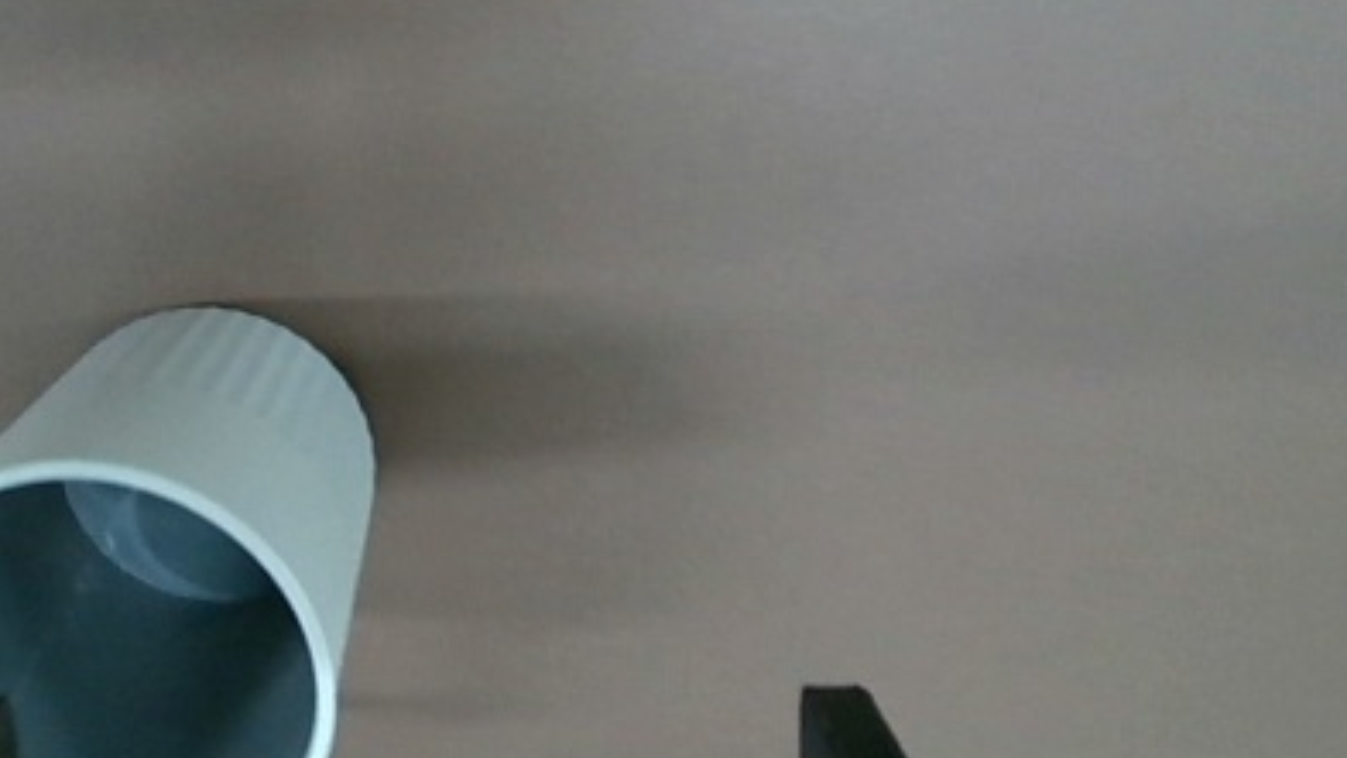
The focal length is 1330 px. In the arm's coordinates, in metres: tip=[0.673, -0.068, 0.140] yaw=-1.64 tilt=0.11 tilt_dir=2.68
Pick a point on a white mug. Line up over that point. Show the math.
White mug: at (135, 571)
Spot straight below the gripper: (471, 353)
Offset right in the picture ≈ -0.082 m
Offset up in the picture ≈ -0.053 m
Picture right, in the arm's axes = (cos(yaw), sin(yaw)) = (cos(-1.64), sin(-1.64)) = (-0.069, -0.998)
Picture up, in the arm's axes = (-sin(yaw), cos(yaw)) = (0.998, -0.069)
Move = offset right · picture right + offset up · picture up = -0.082 · (-0.069, -0.998) + (-0.053) · (0.998, -0.069) = (-0.047, 0.085) m
Goal = tip + move = (0.673, -0.068) + (-0.047, 0.085) = (0.626, 0.017) m
Distance to move = √((-0.047)² + 0.085²) = 0.097 m
Lined up before the move (within 0.02 m)? 0.097 ≥ 0.02, so no
